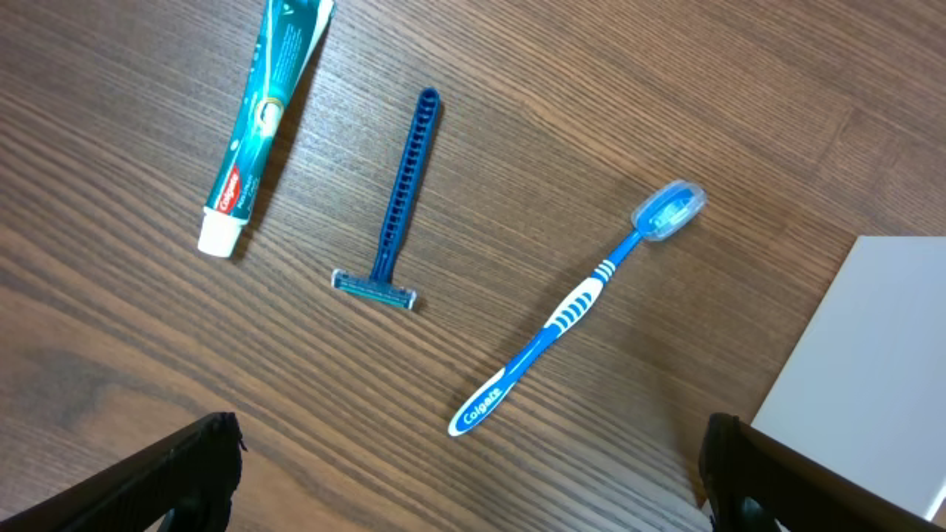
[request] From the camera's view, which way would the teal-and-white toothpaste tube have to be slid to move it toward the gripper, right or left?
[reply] Right.
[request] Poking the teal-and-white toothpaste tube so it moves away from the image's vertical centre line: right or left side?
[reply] Right.
